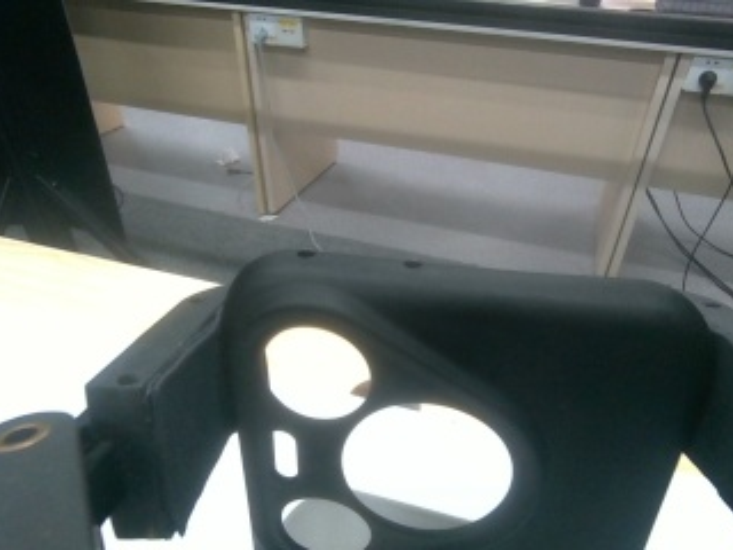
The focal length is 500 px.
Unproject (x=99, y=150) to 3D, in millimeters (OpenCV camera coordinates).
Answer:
(-674, -317, 1301)

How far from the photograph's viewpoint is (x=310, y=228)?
5.814ft

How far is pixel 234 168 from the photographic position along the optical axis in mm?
2173

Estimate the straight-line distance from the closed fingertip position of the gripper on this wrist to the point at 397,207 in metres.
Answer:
1.824

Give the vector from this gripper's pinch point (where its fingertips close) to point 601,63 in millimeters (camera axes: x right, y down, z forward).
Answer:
(588, -554, 1127)

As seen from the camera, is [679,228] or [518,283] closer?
[518,283]

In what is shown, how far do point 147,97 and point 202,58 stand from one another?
0.288 m

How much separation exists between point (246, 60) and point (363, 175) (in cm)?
73.6

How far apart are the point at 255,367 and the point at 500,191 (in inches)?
81.57

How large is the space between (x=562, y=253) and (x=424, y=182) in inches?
26.80

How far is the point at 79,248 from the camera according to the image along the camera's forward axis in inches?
59.43

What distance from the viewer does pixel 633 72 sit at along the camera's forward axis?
1226 millimetres

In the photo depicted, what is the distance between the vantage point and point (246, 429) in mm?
91

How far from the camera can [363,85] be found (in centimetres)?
147.3

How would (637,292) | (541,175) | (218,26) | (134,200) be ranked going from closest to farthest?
1. (637,292)
2. (218,26)
3. (134,200)
4. (541,175)

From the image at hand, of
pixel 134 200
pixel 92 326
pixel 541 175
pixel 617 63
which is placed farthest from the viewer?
pixel 541 175

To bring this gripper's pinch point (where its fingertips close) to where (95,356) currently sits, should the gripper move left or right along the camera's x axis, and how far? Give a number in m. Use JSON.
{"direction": "left", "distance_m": 0.197}

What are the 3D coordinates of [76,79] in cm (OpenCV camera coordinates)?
(-67.5, -45.8, 120.2)

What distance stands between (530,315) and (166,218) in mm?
1896

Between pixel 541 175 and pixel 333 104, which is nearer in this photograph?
pixel 333 104

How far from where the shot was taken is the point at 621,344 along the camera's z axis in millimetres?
77

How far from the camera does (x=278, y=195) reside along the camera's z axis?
182.5cm

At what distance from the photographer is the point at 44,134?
4.313ft

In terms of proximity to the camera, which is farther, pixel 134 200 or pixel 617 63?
pixel 134 200

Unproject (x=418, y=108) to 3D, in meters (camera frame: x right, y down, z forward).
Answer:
(0.154, -0.490, 1.463)

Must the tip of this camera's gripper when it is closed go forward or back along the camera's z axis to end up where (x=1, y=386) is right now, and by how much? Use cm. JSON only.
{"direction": "forward", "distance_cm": 21.0}

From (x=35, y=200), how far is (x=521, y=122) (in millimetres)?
1350
